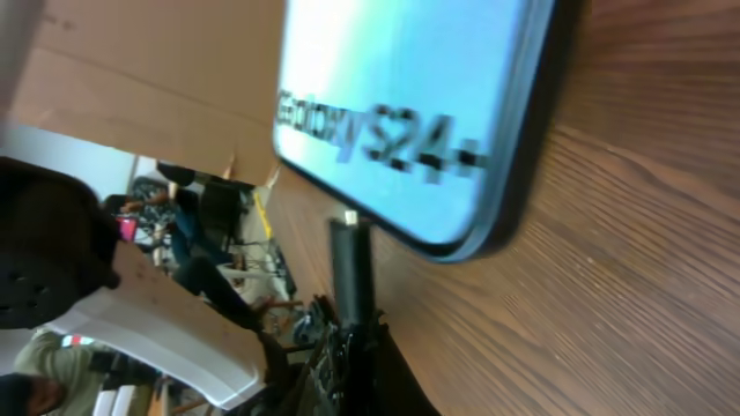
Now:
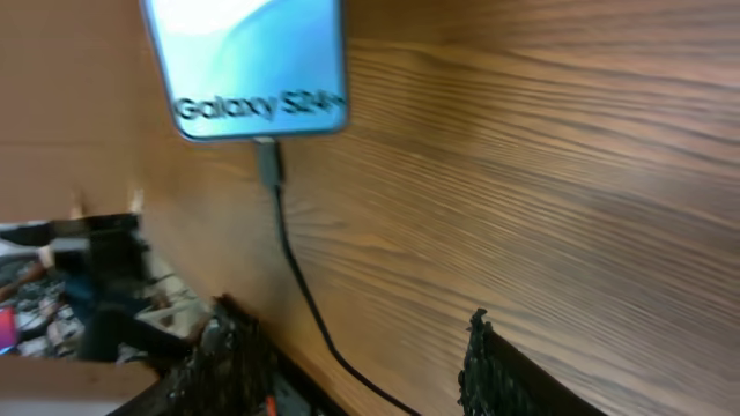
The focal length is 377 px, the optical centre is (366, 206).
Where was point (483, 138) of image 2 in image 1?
[688, 278]
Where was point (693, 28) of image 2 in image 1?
out of view
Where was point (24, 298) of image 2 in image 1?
[143, 216]
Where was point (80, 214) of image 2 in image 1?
[228, 175]
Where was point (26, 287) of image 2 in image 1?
[149, 207]
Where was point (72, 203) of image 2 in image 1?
[227, 165]
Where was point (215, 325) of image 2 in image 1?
[308, 320]
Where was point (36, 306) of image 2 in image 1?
[150, 226]
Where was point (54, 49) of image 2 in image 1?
[268, 39]
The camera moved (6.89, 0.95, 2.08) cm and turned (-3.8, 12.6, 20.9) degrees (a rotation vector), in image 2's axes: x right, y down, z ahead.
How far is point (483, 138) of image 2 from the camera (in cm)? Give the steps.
In image 1: (688, 278)
Lens distortion: small
With the camera's turn undone = (688, 278) rotated by (3.8, -12.6, -20.9) degrees = (566, 156)
Disparity in x = 566 − 483 = 83 px
Pixels from centre = 566 − 366 = 200 px
Depth = (focal length × move right − pixels from centre × move ahead) / disparity = (377 × 6.89 − 200 × 2.08) / 83 = (2597.53 − 416) / 83 = 2181.53 / 83 = 26.3 cm
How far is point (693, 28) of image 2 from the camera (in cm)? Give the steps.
In image 1: out of view, so can't triangulate
Depth ≈ 18.1 cm
